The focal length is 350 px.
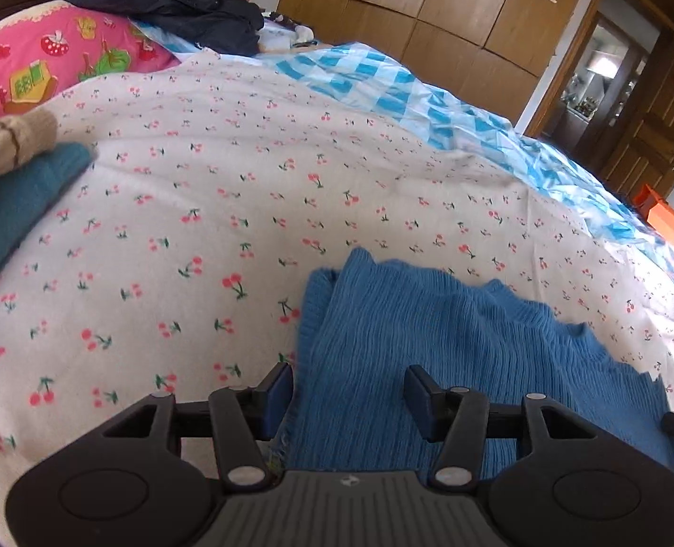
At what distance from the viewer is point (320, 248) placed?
0.260m

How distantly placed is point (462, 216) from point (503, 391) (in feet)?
0.690

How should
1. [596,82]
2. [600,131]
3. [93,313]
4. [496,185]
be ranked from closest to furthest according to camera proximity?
[93,313] < [496,185] < [600,131] < [596,82]

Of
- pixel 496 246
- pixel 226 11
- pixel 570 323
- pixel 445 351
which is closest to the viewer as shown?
pixel 445 351

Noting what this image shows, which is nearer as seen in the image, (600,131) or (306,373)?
(306,373)

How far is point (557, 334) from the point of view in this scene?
9.71 inches

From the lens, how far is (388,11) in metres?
1.652

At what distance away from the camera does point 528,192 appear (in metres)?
0.416

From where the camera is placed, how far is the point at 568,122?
12.609 feet

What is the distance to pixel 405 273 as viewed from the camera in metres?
0.237

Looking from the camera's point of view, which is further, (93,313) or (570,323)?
(570,323)

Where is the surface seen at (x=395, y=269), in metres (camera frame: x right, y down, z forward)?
(0.039, -0.003, 0.237)

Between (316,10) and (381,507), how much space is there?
7.822 feet

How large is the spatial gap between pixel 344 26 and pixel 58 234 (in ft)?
7.165

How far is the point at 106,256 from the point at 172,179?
3.62 inches

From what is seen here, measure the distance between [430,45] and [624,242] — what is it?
5.883ft

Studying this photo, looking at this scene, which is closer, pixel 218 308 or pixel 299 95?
pixel 218 308

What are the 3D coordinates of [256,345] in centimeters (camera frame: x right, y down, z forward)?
(-4.3, 3.8, 18.3)

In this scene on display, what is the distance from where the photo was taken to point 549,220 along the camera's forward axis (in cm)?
39.2

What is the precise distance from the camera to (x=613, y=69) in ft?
9.662

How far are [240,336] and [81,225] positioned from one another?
0.146 metres

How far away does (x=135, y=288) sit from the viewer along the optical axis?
179 millimetres

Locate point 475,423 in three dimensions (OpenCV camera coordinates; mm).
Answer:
(34, 37, 76)
